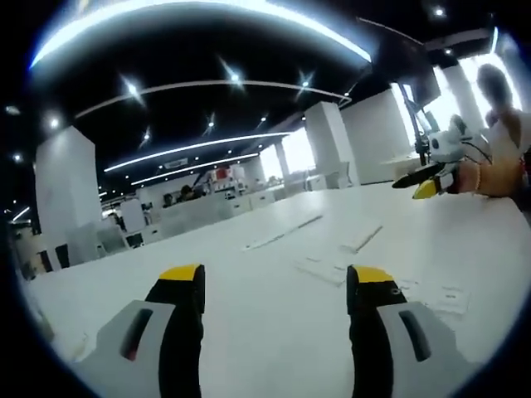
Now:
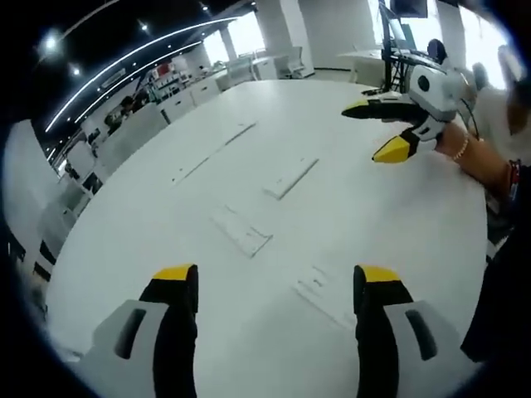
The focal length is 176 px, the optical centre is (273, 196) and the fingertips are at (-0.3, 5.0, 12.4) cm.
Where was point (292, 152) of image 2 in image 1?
[360, 226]
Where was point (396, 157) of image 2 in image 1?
[428, 193]
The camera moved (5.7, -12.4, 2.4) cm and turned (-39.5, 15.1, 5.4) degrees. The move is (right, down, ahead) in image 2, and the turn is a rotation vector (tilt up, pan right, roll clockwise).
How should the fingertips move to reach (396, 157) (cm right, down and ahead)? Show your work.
Match in image 1: (428, 193)
Lens distortion: large, but it has little effect on this depth
With the camera's turn undone = (428, 193) rotated by (39.5, -15.1, -5.4) degrees = (384, 46)
Parallax in y = 46 − 157 = -111 px
Pixels from centre = 46 − 196 = -150 px
Depth = (focal length × move down − pixels from centre × move ahead) ÷ parallax = (176 × (-12.4) − (-150) × 2.4) ÷ (-111) = (-2182.4 − (-360)) ÷ (-111) = -1822.4 ÷ (-111) = 16.4 cm
Right of the camera ≈ 14.3 cm
Down from the camera ≈ -4.5 cm
From the fingertips = (right, down, depth) − fingertips = (14.3, -4.5, 16.4) − (-0.3, 5.0, 12.4) = (14.6, -9.5, 4.0) cm
Is that point where the fingertips would close? no
